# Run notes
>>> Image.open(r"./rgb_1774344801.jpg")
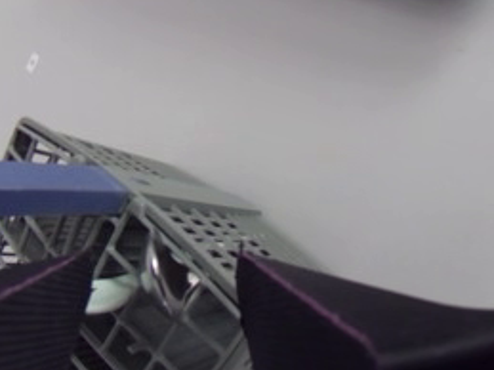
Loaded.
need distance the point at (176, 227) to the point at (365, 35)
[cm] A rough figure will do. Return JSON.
{"result_cm": 17}
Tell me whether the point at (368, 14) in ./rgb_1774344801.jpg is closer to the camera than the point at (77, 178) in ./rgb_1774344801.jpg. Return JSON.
{"result": false}
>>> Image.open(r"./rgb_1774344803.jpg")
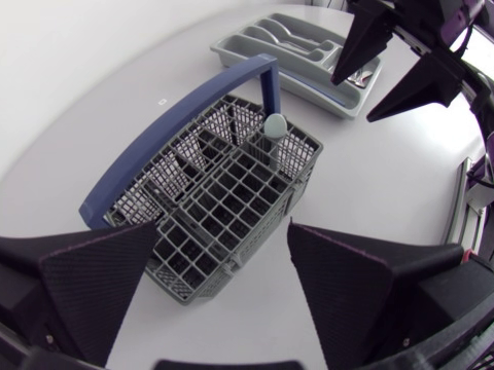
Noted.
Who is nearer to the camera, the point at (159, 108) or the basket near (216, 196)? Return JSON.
{"result": "basket near (216, 196)"}
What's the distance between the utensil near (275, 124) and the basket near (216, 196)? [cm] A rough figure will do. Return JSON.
{"result_cm": 10}
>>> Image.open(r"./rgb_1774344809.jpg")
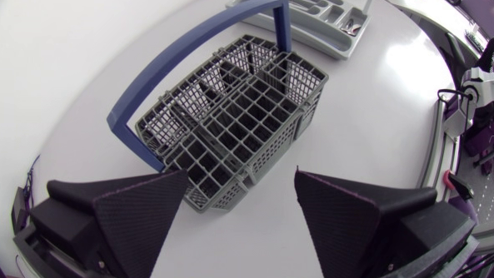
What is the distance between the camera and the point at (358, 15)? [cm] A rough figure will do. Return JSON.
{"result_cm": 42}
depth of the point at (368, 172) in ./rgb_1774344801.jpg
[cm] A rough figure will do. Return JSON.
{"result_cm": 23}
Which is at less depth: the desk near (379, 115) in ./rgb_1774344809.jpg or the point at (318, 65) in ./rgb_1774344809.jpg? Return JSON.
{"result": "desk near (379, 115) in ./rgb_1774344809.jpg"}
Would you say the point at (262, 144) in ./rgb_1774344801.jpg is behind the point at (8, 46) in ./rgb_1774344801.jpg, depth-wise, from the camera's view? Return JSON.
{"result": false}
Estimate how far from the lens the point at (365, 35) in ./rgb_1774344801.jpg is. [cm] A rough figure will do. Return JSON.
{"result_cm": 23}
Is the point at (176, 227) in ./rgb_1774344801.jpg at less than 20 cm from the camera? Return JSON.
{"result": true}
